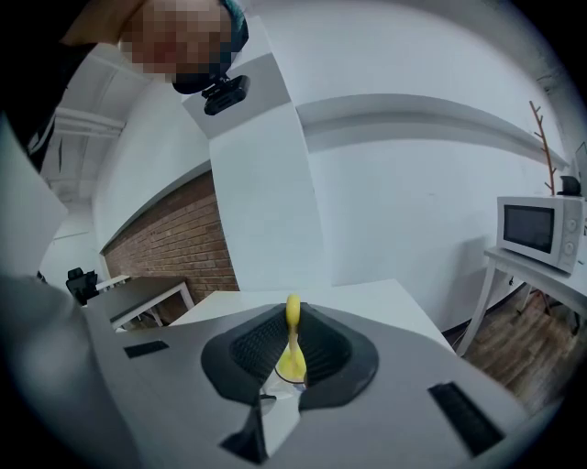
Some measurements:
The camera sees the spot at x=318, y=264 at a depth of 47.3 cm.
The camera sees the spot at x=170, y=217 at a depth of 84.9 cm.
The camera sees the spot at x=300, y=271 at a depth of 49.4 cm.
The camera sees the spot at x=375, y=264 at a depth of 59.8 cm.
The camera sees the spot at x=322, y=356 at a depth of 7.0 cm.
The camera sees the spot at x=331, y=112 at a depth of 46.3 cm.
